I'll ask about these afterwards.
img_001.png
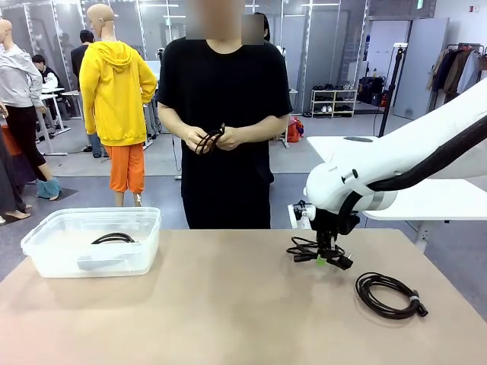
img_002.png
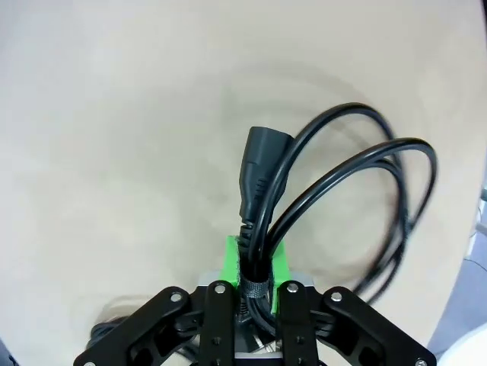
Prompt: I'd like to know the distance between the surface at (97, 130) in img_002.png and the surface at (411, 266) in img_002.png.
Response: around 28.7 cm

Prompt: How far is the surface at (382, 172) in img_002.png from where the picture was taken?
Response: around 18.9 cm

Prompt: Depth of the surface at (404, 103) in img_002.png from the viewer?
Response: around 17.3 cm

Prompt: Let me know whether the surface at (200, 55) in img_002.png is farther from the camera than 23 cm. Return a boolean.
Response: false

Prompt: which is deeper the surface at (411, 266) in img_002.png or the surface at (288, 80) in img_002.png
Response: the surface at (411, 266) in img_002.png

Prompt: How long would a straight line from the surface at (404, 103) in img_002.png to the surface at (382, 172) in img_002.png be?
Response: around 5.5 cm

